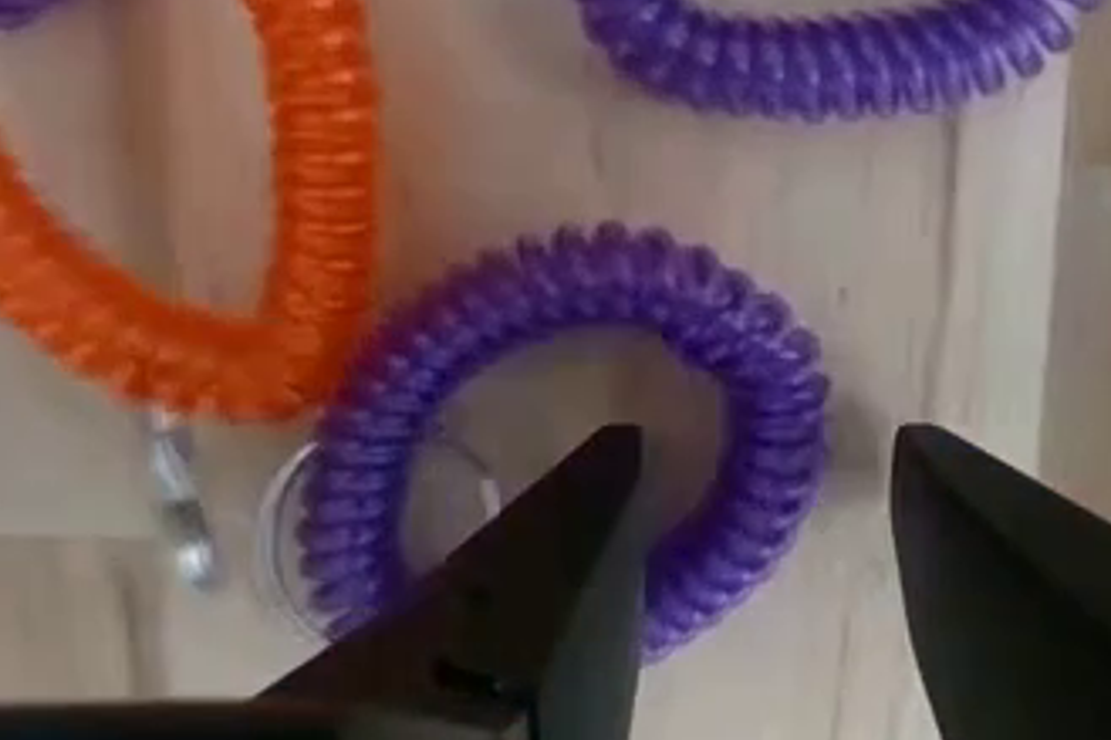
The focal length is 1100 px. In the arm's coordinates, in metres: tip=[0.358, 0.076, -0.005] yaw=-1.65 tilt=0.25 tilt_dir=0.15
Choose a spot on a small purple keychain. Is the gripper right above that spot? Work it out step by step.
Small purple keychain: pixel (467, 359)
Going straight down, the gripper lands at: (787, 464)
Gap right in the picture ~ -0.031 m
Gap up in the picture ~ 0.011 m
Picture right, in the arm's axes = (cos(yaw), sin(yaw)) = (cos(-1.65), sin(-1.65)) = (-0.079, -0.997)
Picture up, in the arm's axes = (-sin(yaw), cos(yaw)) = (0.997, -0.079)
Move = gap right * picture right + gap up * picture up = -0.031 * (-0.079, -0.997) + 0.011 * (0.997, -0.079) = (0.013, 0.030) m
Goal = tip + move = (0.358, 0.076) + (0.013, 0.030) = (0.371, 0.106) m
Distance to move = sqrt(0.013**2 + 0.030**2) = 0.033 m
Lined up (within 0.02 m)? 0.033 >= 0.02, so no
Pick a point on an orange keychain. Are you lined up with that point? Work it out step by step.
Orange keychain: pixel (89, 109)
Going straight down, the gripper lands at: (787, 464)
Gap right in the picture ~ -0.070 m
Gap up in the picture ~ 0.035 m
Picture right, in the arm's axes = (cos(yaw), sin(yaw)) = (cos(-1.65), sin(-1.65)) = (-0.079, -0.997)
Picture up, in the arm's axes = (-sin(yaw), cos(yaw)) = (0.997, -0.079)
Move = gap right * picture right + gap up * picture up = -0.070 * (-0.079, -0.997) + 0.035 * (0.997, -0.079) = (0.040, 0.067) m
Goal = tip + move = (0.358, 0.076) + (0.040, 0.067) = (0.398, 0.143) m
Distance to move = sqrt(0.040**2 + 0.067**2) = 0.078 m
Lined up (within 0.02 m)? 0.078 >= 0.02, so no
